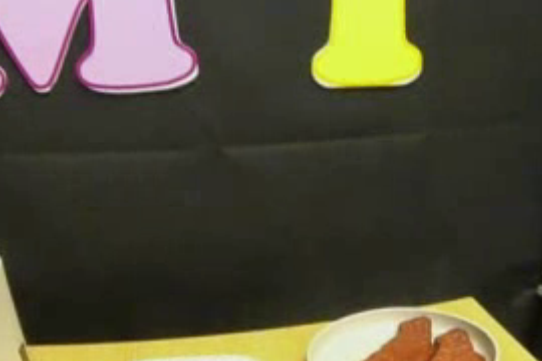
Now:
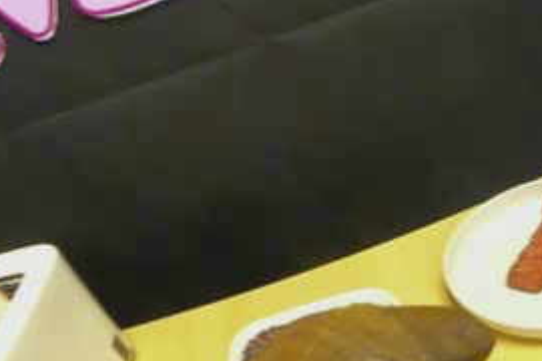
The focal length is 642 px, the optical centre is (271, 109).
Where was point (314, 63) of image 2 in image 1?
[242, 173]
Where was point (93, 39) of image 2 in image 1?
[79, 104]
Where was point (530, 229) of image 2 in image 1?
[383, 340]
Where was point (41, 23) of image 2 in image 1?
[43, 78]
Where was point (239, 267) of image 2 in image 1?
[135, 322]
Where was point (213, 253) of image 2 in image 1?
[108, 307]
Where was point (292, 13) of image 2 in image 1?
[239, 129]
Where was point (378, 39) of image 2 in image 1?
[299, 168]
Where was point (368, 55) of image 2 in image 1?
[287, 178]
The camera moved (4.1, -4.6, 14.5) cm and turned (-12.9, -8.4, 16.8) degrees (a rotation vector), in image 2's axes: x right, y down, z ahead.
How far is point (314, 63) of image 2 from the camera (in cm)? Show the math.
In image 1: (242, 173)
Lens distortion: too large to triangulate
Depth ≈ 71.4 cm
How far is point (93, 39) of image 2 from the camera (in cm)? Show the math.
In image 1: (79, 104)
Lens distortion: too large to triangulate
Depth ≈ 65.2 cm
